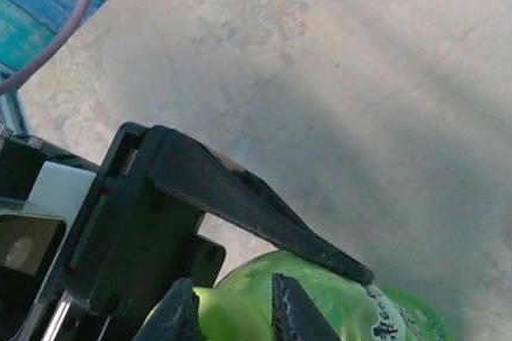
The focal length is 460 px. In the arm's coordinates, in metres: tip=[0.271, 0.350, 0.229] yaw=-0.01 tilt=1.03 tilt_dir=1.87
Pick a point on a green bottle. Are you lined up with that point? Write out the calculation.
Green bottle: at (395, 335)
Spot straight below the gripper: (250, 306)
Offset right in the picture ≈ 0.020 m
Offset up in the picture ≈ -0.002 m
Picture right, in the arm's axes = (cos(yaw), sin(yaw)) = (cos(-0.01), sin(-0.01)) = (1.000, -0.010)
Picture up, in the arm's axes = (-sin(yaw), cos(yaw)) = (0.010, 1.000)
Move = offset right · picture right + offset up · picture up = 0.020 · (1.000, -0.010) + (-0.002) · (0.010, 1.000) = (0.020, -0.002) m
Goal = tip + move = (0.271, 0.350) + (0.020, -0.002) = (0.291, 0.348) m
Distance to move = √(0.020² + (-0.002)²) = 0.02010 m
Lined up (within 0.02 m)? 0.02010 ≥ 0.02, so no
